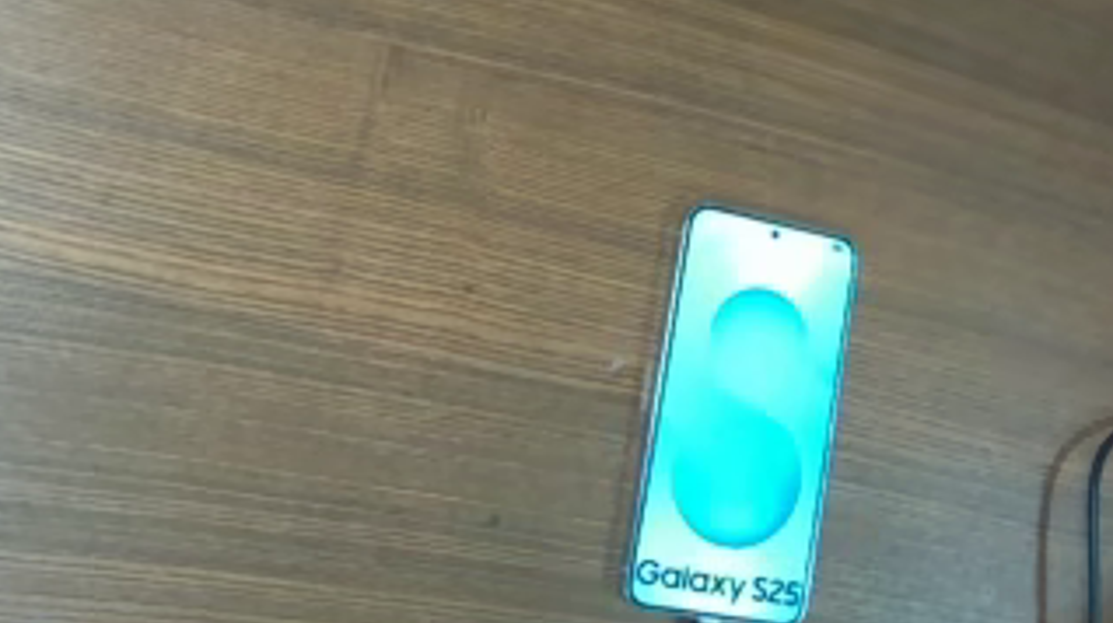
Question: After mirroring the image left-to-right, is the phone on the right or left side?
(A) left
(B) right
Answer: A

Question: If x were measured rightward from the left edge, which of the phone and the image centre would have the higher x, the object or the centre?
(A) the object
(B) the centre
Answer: A

